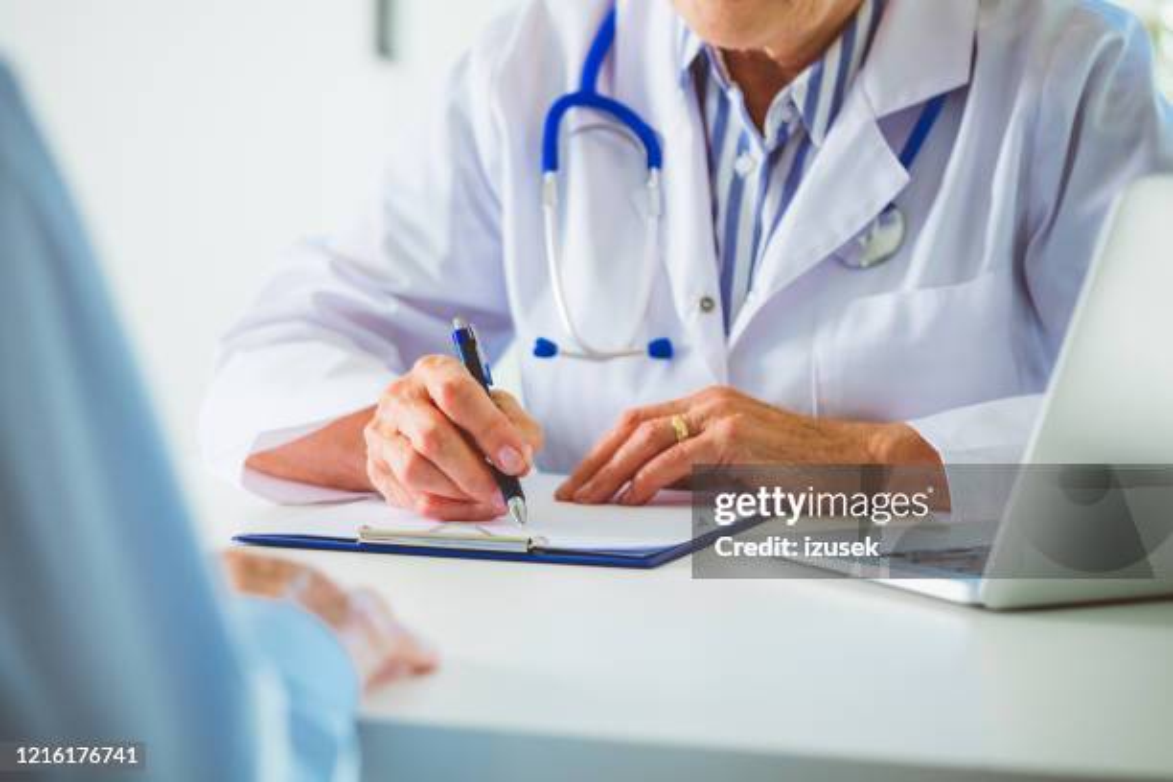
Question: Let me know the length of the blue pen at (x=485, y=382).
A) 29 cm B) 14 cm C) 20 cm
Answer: B)

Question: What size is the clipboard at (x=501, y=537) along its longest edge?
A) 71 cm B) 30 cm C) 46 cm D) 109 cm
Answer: B)

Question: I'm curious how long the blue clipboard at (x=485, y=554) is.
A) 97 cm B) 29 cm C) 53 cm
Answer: B)

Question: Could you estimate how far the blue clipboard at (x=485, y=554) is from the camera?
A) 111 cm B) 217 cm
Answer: A)

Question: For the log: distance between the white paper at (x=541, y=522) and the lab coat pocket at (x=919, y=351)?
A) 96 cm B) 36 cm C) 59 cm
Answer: B)

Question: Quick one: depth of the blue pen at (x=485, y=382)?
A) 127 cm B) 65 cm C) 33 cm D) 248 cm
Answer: A)

